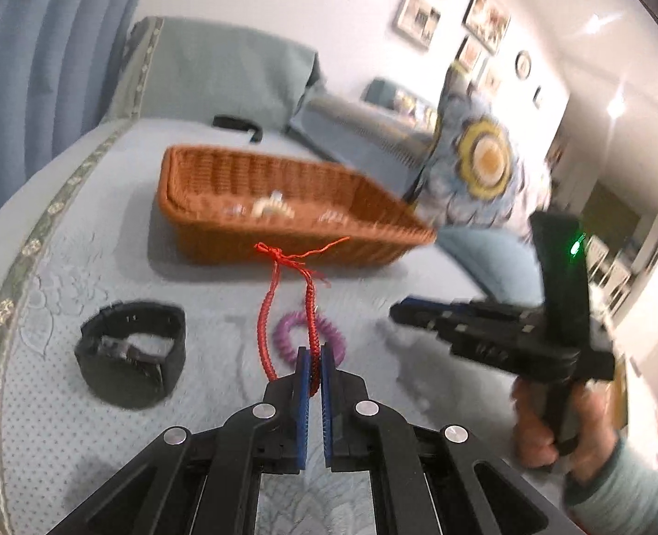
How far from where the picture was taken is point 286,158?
362mm

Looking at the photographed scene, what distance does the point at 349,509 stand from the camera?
11.2cm

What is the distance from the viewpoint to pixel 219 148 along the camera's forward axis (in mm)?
313

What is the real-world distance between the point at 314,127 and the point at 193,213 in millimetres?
916

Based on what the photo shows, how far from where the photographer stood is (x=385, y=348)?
22.7 cm

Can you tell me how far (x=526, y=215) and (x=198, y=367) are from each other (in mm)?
821

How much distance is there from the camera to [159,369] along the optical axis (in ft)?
0.365

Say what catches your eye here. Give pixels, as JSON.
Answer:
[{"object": "bed", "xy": [84, 440]}]

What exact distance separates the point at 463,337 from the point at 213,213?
181 mm

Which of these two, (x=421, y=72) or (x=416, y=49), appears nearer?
(x=416, y=49)

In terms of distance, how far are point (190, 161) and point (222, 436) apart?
321 mm

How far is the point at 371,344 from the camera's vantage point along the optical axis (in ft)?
0.739

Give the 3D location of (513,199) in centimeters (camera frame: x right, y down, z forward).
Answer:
(45.4, -17.3, 58.1)

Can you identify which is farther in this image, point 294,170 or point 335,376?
point 294,170

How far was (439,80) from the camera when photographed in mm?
1463

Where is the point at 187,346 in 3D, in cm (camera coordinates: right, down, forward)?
(-9.0, 5.0, 16.2)

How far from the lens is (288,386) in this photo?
91 millimetres

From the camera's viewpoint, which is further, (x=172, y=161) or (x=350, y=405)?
(x=172, y=161)
